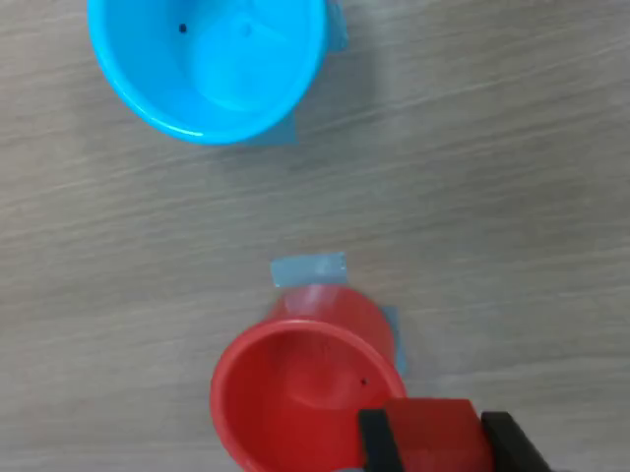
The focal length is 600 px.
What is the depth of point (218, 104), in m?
0.320
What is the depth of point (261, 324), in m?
0.278
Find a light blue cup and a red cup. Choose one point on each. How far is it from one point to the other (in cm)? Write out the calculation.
Light blue cup: pixel (211, 71), depth ≈ 31.8 cm
Red cup: pixel (293, 381), depth ≈ 35.6 cm
Offset across the image ≈ 17.8 cm
Depth offset = 35.6 − 31.8 = 3.8 cm
Total distance = √(offset across the image² + depth offset²) = √(17.8² + 3.8²) = 18.2 cm
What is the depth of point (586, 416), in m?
0.342
